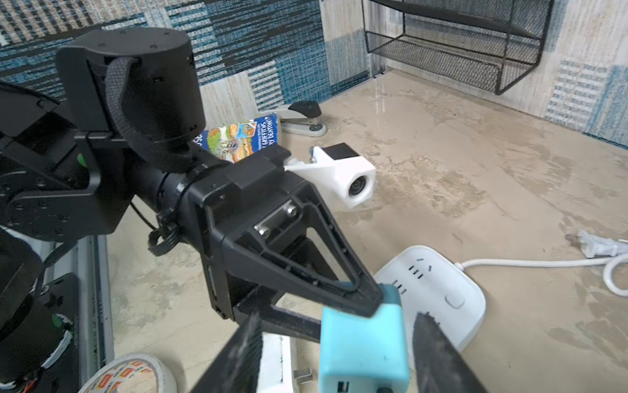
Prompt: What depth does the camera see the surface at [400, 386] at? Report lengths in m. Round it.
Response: 0.14 m

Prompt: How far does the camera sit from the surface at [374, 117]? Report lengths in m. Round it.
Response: 0.62 m

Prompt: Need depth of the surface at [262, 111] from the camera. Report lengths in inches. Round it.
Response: 29 in

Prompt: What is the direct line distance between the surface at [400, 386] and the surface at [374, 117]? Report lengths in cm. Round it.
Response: 54 cm

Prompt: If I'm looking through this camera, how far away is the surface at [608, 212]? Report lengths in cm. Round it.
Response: 36 cm

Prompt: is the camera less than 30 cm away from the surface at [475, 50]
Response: Nope

